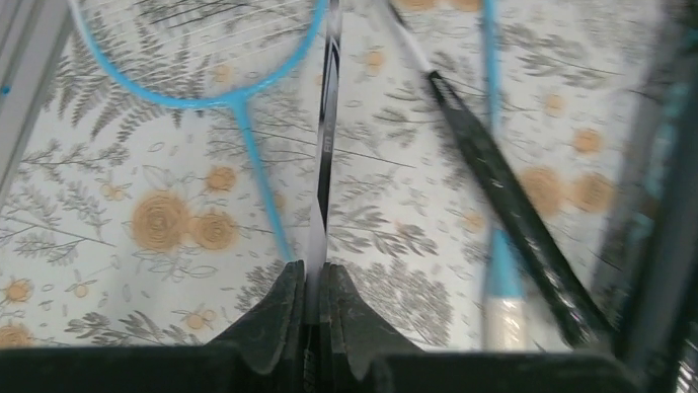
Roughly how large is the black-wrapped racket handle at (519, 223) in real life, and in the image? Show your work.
Physical size ≈ 21.3 cm
Endpoints: (426, 75), (597, 348)
Size in the image = √((597 − 426)² + (348 − 75)²) = 322 px
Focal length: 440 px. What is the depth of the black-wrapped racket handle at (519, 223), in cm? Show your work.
Distance from the camera = focal length × physical size / size in the image = 440 × 21.3 / 322 = 29.1 cm
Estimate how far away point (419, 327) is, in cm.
31.5
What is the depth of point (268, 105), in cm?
32.8
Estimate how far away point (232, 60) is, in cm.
33.1
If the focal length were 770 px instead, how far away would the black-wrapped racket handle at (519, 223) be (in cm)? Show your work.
Distance from the camera = focal length × physical size / size in the image = 770 × 21.3 / 322 = 50.9 cm
